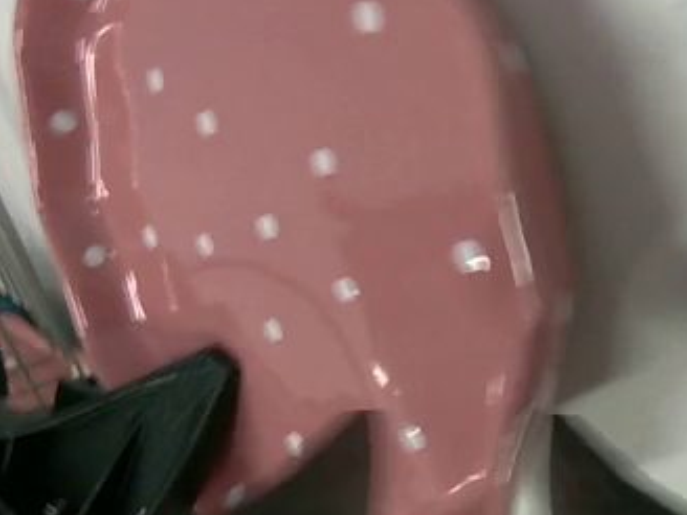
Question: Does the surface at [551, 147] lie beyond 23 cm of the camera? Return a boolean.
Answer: False

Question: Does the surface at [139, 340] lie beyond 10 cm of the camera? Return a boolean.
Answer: True

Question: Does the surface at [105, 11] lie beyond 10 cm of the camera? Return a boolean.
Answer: True

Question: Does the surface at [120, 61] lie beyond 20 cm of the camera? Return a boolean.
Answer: True

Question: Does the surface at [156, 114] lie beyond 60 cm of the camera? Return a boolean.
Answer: False

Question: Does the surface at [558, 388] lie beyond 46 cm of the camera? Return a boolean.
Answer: False

